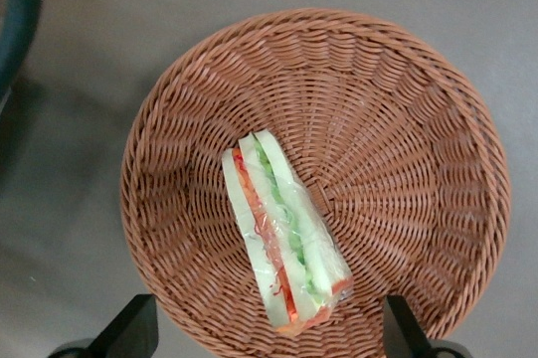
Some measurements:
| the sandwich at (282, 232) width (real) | 5.5 centimetres |
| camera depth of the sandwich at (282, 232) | 25.2 centimetres |
